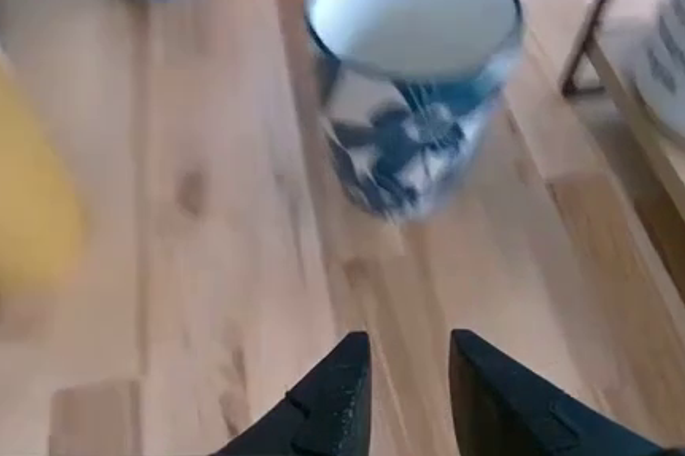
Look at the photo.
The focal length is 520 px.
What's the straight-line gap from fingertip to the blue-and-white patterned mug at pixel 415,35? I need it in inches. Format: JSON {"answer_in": 7.2}
